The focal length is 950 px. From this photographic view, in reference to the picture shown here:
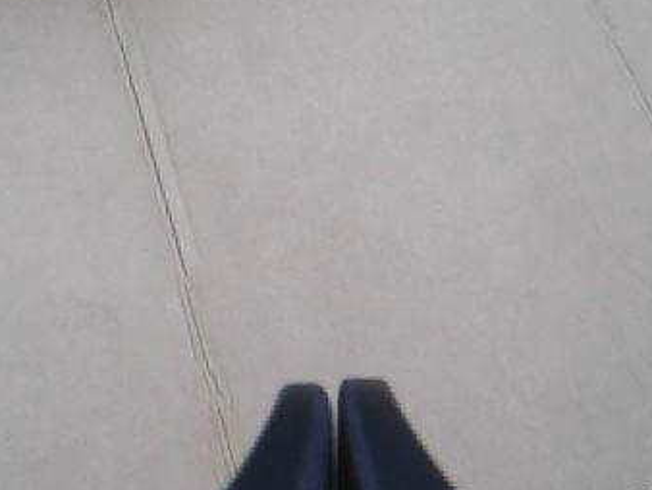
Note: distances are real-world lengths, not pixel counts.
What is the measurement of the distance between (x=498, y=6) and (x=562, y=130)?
2.28 inches

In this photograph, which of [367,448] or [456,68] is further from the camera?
[456,68]

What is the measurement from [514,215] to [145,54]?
0.149 m

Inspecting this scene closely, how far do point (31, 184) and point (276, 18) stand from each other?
11.1cm

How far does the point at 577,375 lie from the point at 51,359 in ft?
0.558

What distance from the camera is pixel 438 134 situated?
0.344 metres

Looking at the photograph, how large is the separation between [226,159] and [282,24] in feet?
0.202

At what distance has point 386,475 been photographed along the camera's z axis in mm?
92

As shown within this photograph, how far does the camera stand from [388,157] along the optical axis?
0.341 meters

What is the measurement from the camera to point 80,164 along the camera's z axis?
0.338 meters

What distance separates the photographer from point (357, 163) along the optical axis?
34.0cm

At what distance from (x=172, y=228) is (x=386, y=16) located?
0.118m

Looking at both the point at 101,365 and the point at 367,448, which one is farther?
the point at 101,365

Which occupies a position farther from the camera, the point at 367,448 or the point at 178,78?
the point at 178,78

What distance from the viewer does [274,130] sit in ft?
1.130

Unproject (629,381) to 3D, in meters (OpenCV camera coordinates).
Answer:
(0.098, 0.044, 0.310)

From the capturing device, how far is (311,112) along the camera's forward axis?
34.7cm

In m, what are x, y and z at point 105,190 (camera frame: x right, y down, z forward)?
(-0.078, -0.019, 0.334)

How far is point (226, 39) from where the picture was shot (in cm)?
35.9

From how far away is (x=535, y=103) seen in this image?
1.147ft

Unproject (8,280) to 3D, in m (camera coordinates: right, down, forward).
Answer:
(-0.106, 0.012, 0.321)
